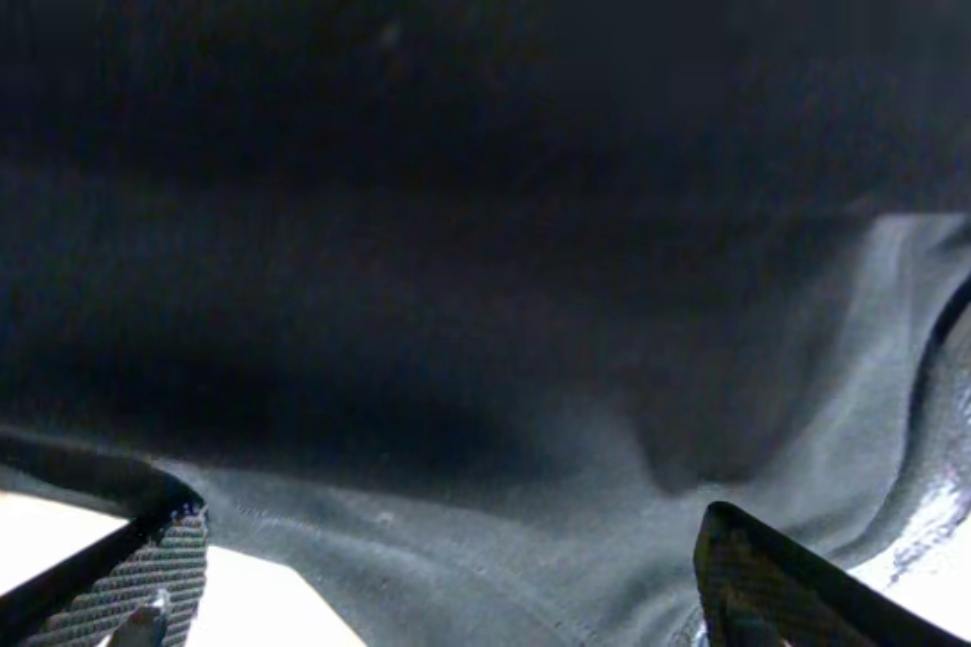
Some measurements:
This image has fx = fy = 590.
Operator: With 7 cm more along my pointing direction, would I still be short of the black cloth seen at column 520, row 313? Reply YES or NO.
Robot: NO.
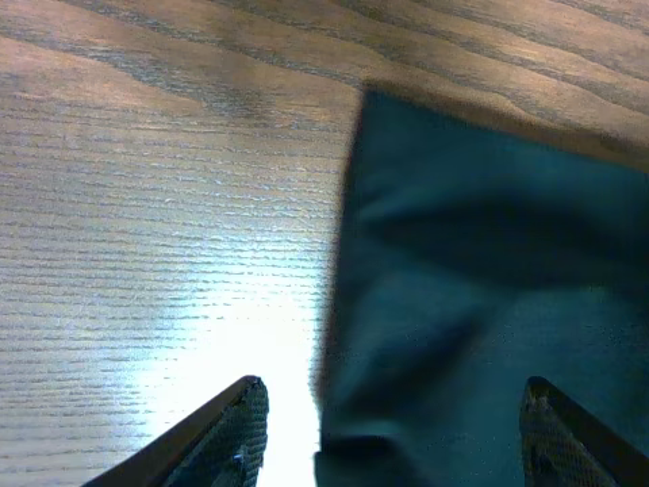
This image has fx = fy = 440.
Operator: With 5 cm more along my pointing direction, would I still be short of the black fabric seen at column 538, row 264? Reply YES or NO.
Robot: YES.
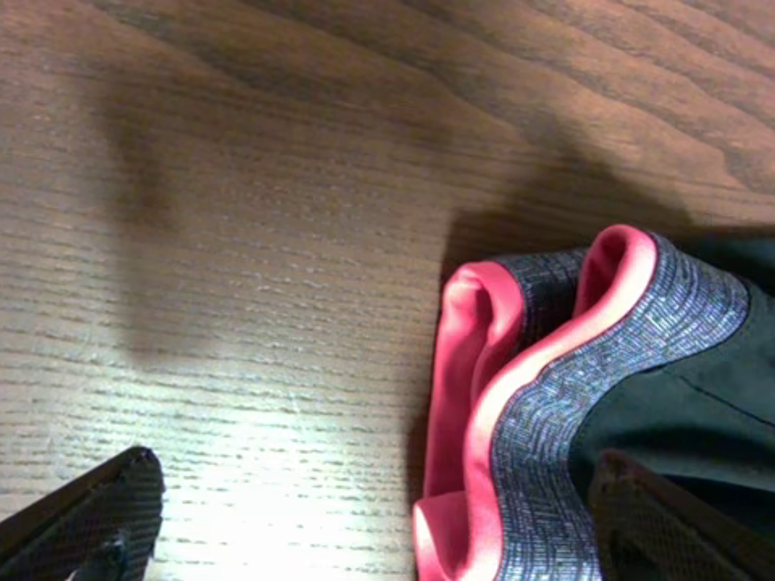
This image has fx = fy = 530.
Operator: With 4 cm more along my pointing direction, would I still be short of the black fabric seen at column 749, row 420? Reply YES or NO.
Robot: YES.
